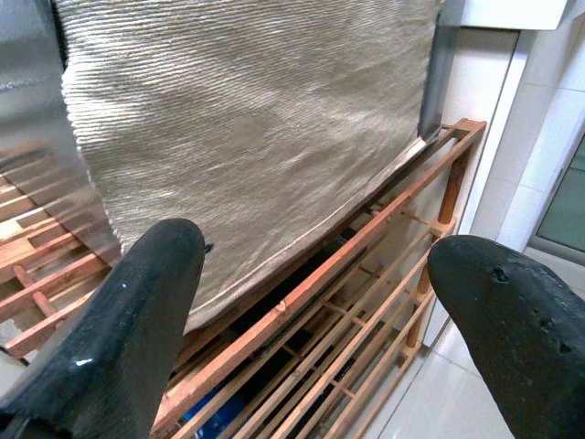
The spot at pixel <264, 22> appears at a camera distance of 173 millimeters.
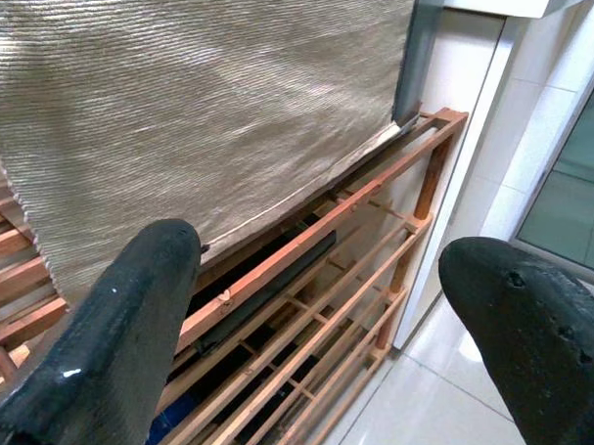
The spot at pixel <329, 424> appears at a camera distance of 750 millimeters.
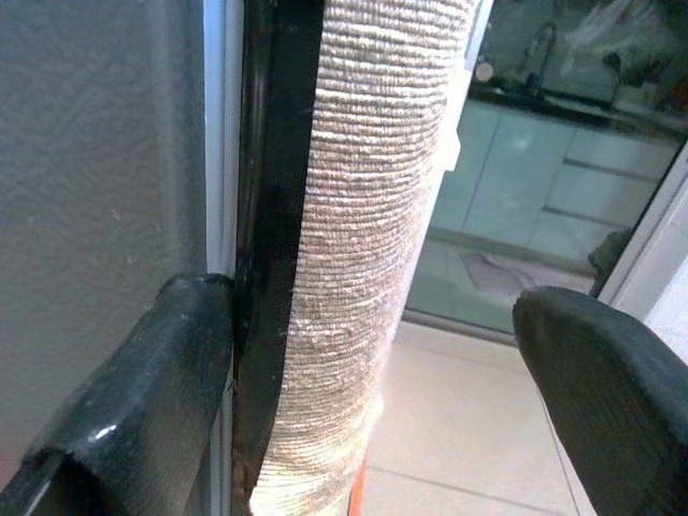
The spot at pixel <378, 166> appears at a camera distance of 81 millimeters.
